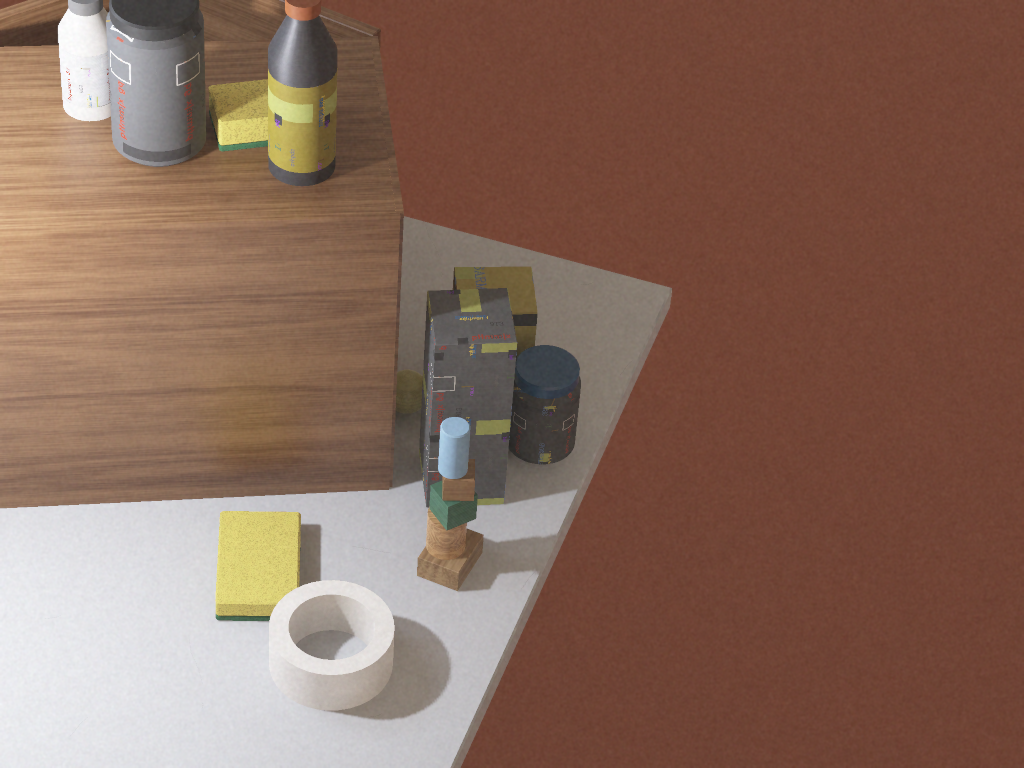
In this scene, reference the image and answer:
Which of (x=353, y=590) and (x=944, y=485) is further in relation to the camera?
(x=944, y=485)

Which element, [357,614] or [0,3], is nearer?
[357,614]

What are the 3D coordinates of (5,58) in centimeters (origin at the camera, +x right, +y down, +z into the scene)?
(-46.0, -29.5, 247.2)

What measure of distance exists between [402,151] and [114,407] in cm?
175.0

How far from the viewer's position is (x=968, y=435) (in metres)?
3.782

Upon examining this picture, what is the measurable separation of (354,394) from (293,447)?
0.085m

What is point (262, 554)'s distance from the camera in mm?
2476

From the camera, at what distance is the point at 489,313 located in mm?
2455

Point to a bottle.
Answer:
[302,97]

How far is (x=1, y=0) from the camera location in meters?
4.376

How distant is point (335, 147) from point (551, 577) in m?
1.275

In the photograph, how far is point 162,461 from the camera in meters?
2.516

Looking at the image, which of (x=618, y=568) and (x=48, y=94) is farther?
(x=618, y=568)

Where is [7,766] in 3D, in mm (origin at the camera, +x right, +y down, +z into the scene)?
(-429, 325, 2317)

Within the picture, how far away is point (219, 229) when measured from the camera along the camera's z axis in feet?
7.648

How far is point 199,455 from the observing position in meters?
2.517

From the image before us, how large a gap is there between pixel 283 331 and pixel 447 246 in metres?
0.449

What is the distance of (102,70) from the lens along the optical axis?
2.381 m
